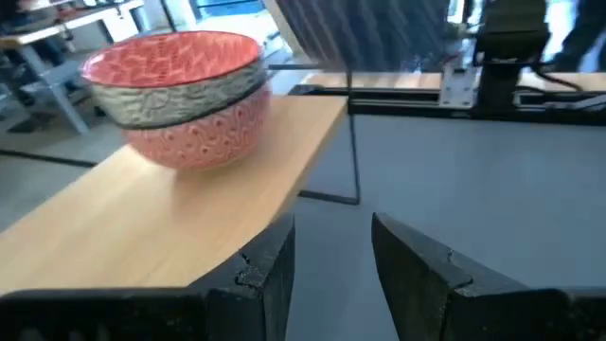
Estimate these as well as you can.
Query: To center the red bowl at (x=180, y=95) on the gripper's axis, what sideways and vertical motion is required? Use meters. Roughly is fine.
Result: Left by 0.08 meters; up by 0.04 meters
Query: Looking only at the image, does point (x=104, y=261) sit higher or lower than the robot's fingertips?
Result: Lower
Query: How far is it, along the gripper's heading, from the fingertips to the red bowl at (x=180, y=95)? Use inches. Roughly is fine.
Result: 3 inches
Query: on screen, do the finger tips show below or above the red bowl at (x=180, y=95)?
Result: Below
